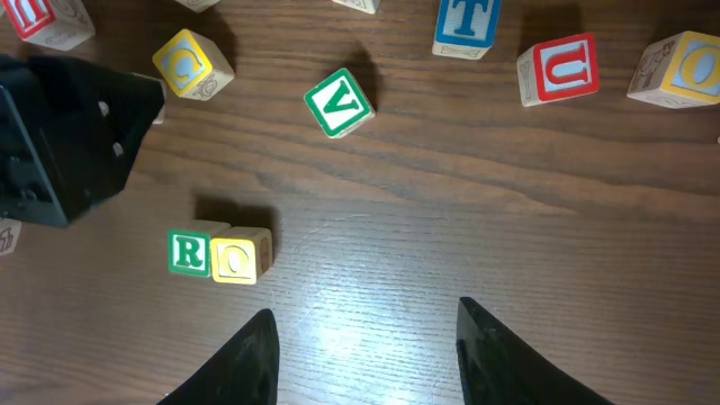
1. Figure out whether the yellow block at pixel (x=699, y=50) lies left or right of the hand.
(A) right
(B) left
A
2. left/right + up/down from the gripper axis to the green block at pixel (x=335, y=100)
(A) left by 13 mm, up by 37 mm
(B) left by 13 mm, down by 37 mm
A
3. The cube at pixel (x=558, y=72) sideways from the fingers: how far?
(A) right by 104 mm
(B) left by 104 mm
A
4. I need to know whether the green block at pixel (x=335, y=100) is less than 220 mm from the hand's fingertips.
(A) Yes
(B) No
A
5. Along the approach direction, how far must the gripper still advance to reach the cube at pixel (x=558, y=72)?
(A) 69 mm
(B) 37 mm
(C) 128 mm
C
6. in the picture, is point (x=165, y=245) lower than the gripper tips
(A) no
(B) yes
A
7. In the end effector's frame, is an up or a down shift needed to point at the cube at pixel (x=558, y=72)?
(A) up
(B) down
A
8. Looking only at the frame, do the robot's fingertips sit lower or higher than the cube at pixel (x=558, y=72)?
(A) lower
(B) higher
A
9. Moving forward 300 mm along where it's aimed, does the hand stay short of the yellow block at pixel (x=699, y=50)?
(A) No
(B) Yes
A
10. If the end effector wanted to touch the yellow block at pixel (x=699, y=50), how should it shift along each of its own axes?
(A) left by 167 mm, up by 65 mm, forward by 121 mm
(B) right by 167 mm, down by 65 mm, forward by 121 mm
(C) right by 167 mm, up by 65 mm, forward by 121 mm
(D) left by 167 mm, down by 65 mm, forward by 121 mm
C
